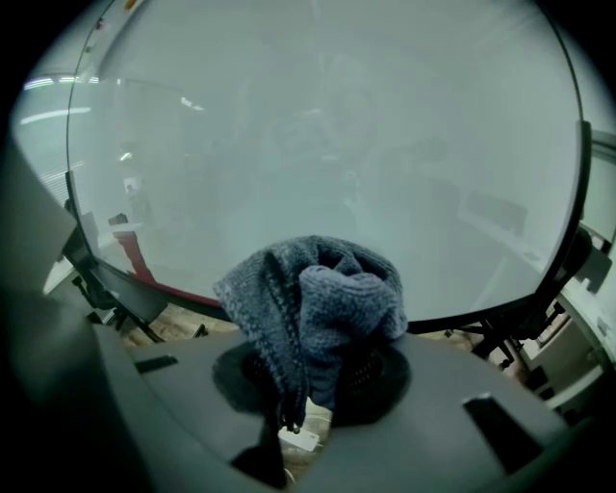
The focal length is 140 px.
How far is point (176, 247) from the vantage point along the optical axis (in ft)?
0.42

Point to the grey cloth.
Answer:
[314, 298]

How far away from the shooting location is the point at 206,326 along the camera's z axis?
83.8 centimetres
